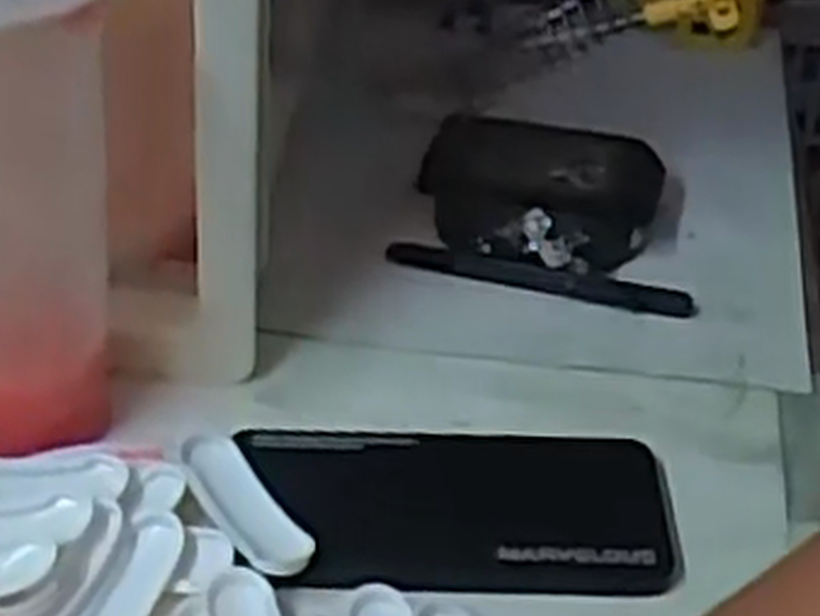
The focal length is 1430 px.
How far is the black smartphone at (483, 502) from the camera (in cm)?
50.9
